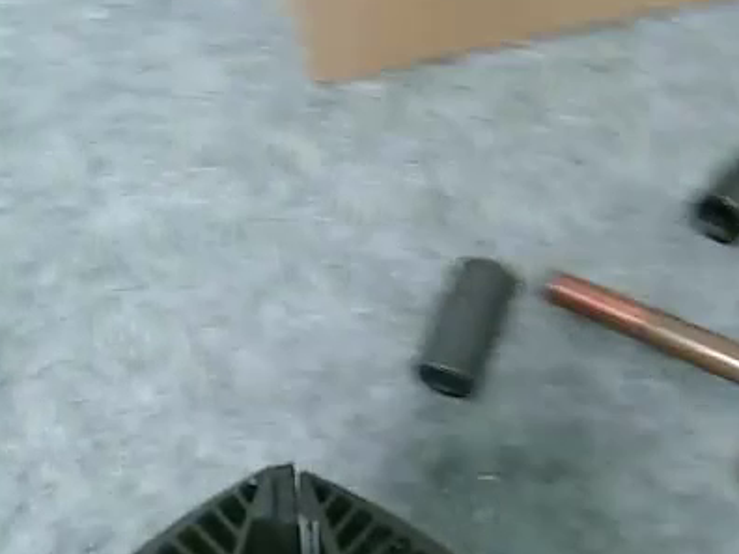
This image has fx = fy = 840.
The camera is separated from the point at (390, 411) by 222 mm.
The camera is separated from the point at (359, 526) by 115 mm.
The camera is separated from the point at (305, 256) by 245 mm.
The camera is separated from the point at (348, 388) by 225 mm.
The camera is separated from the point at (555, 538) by 206 mm.
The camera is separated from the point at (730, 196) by 230 mm.
